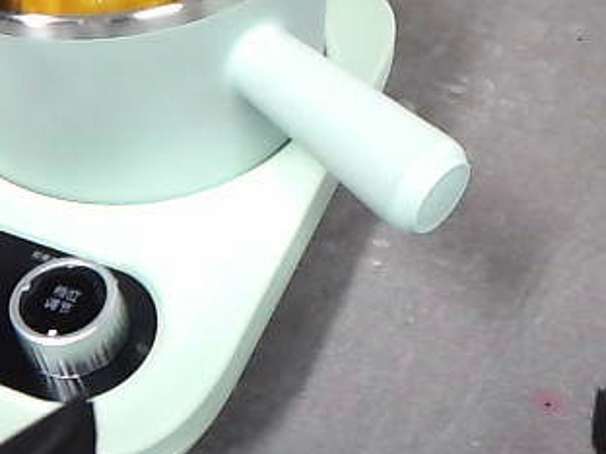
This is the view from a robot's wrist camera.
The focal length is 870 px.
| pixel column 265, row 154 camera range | 33 cm |
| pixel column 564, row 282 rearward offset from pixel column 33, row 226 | 5 cm |
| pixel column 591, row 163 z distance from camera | 41 cm |
